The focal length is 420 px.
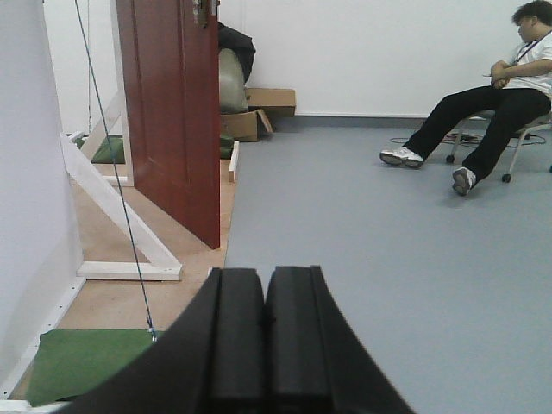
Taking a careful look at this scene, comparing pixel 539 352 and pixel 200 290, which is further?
pixel 539 352

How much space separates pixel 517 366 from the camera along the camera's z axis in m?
1.322

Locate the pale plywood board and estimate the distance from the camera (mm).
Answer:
(113, 302), 1526 mm

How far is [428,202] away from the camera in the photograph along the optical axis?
2475 mm

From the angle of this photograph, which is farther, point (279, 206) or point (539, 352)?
point (279, 206)

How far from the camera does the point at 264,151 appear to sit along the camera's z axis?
10.860ft

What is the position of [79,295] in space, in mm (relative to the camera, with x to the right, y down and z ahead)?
(-681, 387, 1557)

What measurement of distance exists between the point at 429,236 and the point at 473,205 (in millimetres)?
553

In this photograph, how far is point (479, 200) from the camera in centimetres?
252.3

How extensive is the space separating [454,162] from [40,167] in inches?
109.10

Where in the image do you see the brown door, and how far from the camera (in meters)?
(172,111), 1.897 meters

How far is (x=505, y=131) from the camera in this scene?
2.560 meters

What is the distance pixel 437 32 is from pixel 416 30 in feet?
0.614

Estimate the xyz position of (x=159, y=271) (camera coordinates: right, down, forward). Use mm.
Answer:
(-413, 318, 1646)

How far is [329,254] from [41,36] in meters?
1.372

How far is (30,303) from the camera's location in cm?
128.8

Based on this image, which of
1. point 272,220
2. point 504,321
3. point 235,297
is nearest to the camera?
point 235,297

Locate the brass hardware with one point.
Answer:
(204, 11)

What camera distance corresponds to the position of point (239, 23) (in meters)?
3.685

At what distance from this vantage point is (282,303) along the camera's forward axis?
99 mm
